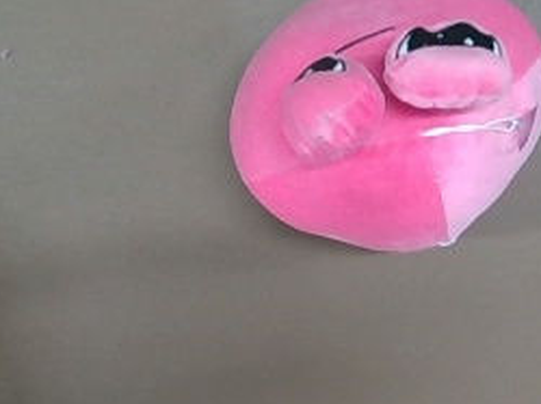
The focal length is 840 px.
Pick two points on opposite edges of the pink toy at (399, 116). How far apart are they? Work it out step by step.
Actual span ≈ 14.6 cm
Edges: (296, 13), (487, 204)
Apparent span = √((487 - 296)² + (204 - 13)²) = 270 px
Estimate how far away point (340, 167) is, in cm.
41.9
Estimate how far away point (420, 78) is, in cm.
37.2
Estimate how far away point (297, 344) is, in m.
0.60
